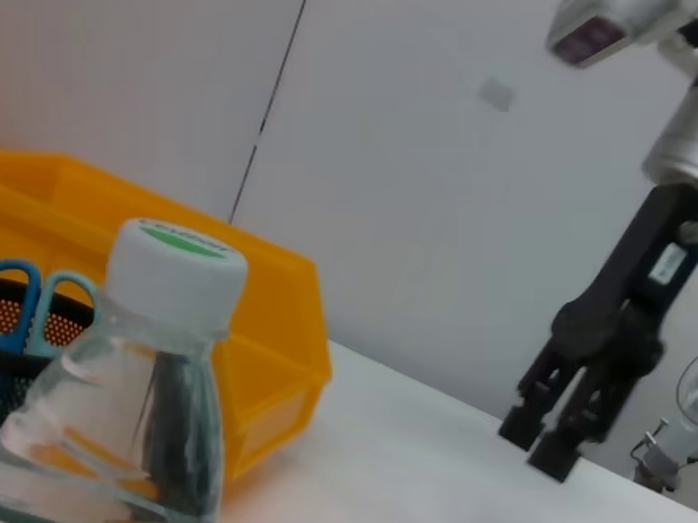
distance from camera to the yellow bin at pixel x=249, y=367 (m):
0.568
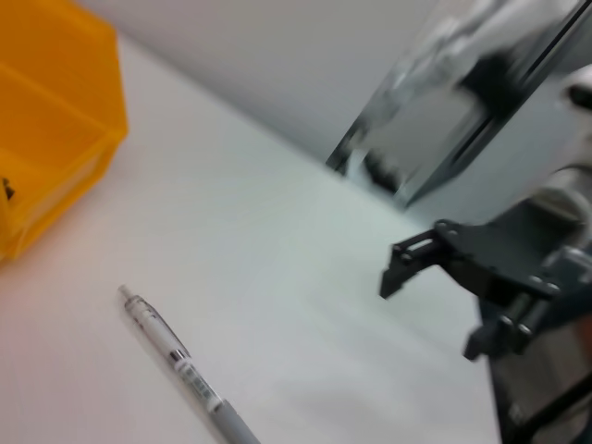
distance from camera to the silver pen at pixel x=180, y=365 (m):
0.334
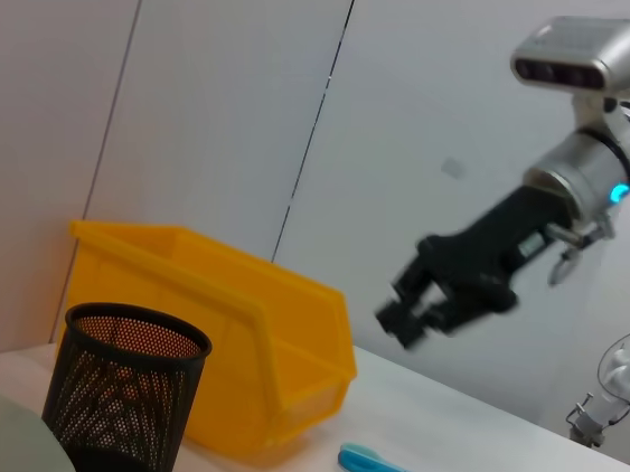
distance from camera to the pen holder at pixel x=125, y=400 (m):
0.355
